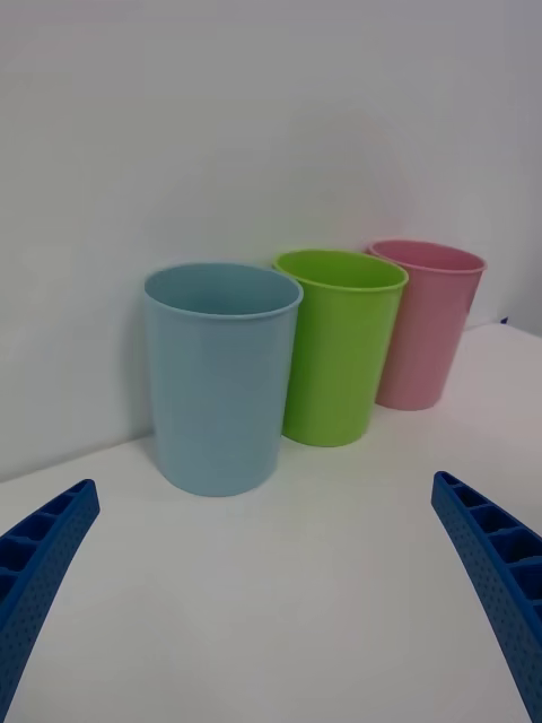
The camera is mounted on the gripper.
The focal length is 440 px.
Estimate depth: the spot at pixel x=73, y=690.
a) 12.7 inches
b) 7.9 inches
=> a
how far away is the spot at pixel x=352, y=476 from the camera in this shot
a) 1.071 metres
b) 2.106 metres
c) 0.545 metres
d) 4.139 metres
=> c
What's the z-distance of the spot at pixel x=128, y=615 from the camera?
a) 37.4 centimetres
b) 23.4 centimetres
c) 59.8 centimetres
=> a
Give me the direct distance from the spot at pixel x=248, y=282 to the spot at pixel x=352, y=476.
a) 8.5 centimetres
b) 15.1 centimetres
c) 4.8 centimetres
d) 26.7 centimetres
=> d
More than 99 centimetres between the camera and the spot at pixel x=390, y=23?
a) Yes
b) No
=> b
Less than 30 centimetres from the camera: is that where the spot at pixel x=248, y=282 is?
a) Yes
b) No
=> b
